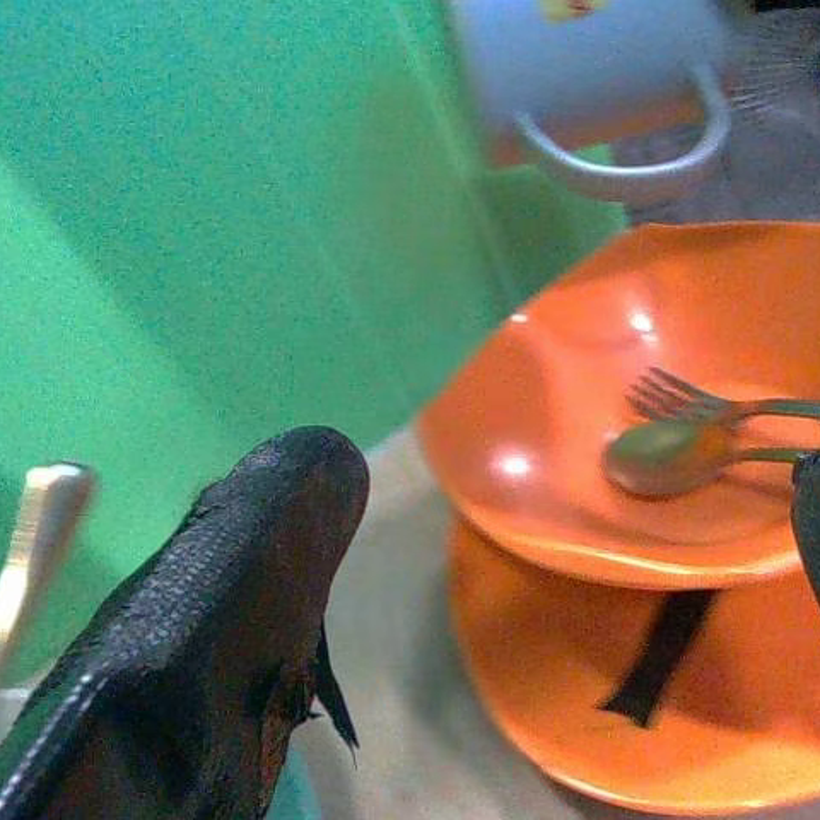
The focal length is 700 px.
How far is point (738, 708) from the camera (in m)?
0.20
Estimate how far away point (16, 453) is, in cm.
29.8
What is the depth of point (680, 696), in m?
0.21
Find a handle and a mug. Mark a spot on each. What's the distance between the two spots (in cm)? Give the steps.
Handle: pixel (667, 180), depth: about 18.5 cm
Mug: pixel (568, 76), depth: about 19.1 cm
Difference across the image: about 4.0 cm
Depth difference = 19.1 - 18.5 = 0.6 cm
Straight-line distance = sqrt(difference across the image^2 + depth difference^2) = sqrt(4.0^2 + 0.6^2) = 4.0 cm
